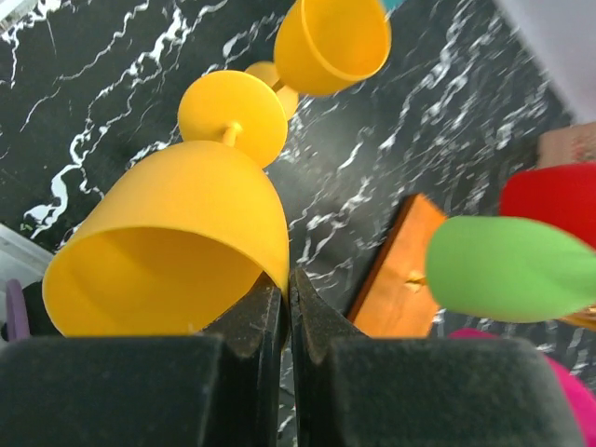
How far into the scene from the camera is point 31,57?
0.328 meters

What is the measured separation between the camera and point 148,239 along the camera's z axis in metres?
0.166

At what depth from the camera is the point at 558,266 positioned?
220mm

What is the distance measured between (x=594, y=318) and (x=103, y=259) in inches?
28.10

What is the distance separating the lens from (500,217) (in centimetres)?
26.4

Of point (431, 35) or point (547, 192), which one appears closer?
point (547, 192)

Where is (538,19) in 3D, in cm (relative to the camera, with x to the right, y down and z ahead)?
(42.6, -35.7, 62.1)

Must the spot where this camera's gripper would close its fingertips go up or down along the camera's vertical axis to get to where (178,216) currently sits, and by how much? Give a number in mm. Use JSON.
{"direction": "up", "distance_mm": 22}

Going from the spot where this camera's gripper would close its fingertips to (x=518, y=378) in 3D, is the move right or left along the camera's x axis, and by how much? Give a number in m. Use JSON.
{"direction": "right", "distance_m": 0.021}

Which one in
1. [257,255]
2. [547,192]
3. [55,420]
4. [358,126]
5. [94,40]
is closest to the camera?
[55,420]

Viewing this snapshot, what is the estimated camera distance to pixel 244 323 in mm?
85

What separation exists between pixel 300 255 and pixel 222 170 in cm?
31.5

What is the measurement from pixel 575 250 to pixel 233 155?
21.6cm

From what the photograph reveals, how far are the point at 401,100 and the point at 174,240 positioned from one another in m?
0.442

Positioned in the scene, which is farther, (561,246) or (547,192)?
(547,192)

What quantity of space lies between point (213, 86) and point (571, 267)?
0.246m

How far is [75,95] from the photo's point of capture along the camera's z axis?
1.126 ft

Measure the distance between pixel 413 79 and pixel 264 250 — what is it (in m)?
0.497

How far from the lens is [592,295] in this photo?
212mm

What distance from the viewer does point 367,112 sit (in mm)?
489

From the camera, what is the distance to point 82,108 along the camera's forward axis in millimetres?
345

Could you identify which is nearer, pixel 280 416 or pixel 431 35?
pixel 280 416

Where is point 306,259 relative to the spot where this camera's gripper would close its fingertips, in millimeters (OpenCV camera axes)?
(21, 22, 298)

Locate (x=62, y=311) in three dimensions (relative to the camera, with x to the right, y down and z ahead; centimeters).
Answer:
(-8.0, 3.0, 12.7)

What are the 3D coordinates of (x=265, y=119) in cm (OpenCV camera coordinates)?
(-1.7, -7.0, 24.1)

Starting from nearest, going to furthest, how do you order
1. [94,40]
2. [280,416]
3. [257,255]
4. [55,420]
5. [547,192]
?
[55,420] < [257,255] < [547,192] < [94,40] < [280,416]

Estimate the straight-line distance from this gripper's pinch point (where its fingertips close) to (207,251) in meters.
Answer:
0.049
